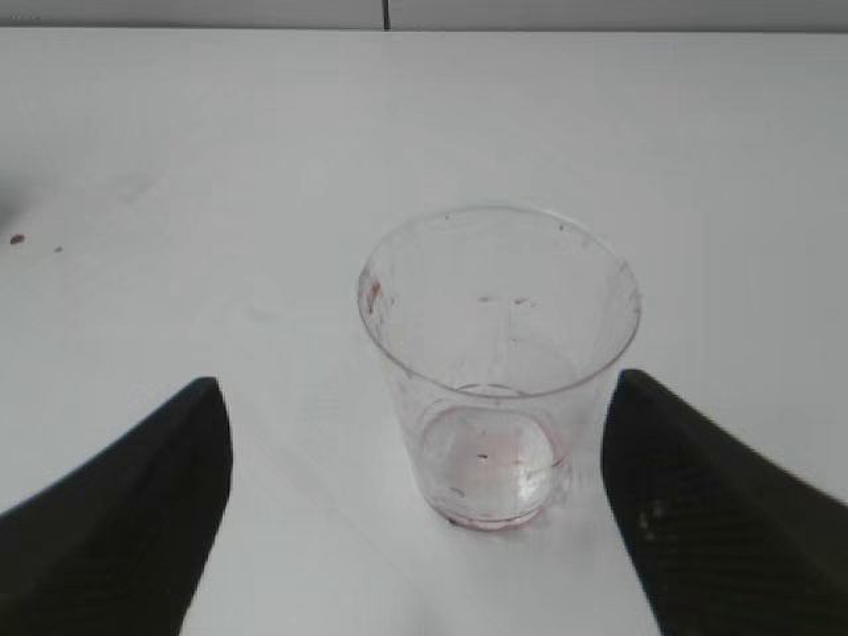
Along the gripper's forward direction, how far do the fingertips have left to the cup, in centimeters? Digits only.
12.2
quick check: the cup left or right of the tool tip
right
